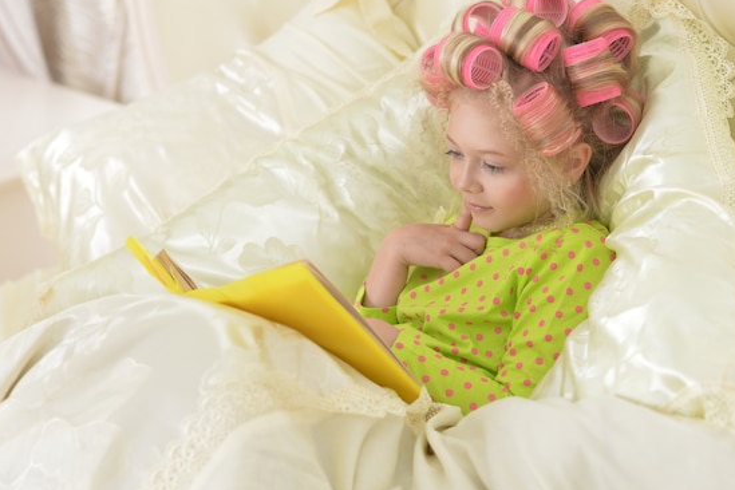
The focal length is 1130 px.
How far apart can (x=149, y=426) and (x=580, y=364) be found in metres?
0.46

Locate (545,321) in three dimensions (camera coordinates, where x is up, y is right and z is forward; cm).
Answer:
(-9, 21, 132)

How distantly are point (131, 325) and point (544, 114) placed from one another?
54 cm

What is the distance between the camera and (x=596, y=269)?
52.9 inches

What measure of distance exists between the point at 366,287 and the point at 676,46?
1.72ft

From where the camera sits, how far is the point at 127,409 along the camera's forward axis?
1.11m

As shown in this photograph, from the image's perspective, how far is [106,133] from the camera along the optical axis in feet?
6.12

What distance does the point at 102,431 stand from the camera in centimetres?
110

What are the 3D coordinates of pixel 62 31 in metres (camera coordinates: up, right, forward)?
(0.55, -0.79, 2.91)

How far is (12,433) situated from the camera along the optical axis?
3.78 ft

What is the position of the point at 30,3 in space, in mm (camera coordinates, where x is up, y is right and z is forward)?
(624, -872, 2908)

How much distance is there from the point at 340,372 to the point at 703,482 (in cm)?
37

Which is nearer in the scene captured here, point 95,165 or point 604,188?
point 604,188

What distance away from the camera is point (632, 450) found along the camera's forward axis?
1076 millimetres

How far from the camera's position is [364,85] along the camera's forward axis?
180 centimetres

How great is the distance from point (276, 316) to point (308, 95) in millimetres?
695

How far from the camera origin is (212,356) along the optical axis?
1.13 metres

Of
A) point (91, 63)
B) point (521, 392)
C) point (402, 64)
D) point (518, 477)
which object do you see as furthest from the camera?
point (91, 63)

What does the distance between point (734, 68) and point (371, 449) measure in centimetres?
66

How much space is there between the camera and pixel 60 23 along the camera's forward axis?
9.53 feet

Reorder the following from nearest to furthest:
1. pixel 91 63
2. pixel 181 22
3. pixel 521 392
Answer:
1. pixel 521 392
2. pixel 181 22
3. pixel 91 63

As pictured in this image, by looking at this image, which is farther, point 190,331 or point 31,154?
point 31,154

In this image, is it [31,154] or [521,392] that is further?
[31,154]
